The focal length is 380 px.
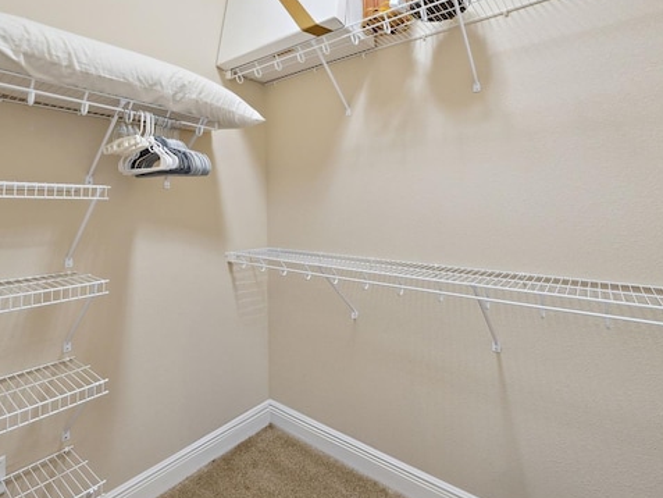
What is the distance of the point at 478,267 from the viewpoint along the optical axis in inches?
58.9

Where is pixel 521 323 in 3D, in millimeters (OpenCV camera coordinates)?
(663, 265, 1425)

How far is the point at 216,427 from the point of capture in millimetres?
1845

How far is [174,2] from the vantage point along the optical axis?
61.5 inches

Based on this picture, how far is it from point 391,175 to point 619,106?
75 centimetres

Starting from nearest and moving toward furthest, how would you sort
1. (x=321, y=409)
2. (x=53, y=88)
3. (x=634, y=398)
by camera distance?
(x=53, y=88), (x=634, y=398), (x=321, y=409)

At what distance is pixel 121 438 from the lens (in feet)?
4.76

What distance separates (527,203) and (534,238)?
0.12 meters

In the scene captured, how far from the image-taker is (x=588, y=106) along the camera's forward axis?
1.29 metres

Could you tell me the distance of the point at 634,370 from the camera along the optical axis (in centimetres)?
126

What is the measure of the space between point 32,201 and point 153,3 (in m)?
0.94

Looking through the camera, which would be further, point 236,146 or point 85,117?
point 236,146

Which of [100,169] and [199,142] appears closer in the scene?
[100,169]

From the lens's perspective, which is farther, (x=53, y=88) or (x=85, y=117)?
(x=85, y=117)

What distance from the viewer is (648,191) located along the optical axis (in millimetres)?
1225

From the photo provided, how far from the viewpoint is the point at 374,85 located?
1692 mm

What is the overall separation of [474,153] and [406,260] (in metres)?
0.49

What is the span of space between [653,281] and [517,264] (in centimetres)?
35

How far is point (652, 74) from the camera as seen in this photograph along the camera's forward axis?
121 cm

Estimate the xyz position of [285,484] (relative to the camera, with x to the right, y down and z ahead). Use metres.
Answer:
(-0.22, 1.07, 1.69)

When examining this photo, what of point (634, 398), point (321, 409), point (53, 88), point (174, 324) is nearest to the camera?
point (53, 88)

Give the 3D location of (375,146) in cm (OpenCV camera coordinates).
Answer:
(18, -45, 171)

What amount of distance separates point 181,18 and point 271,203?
94cm
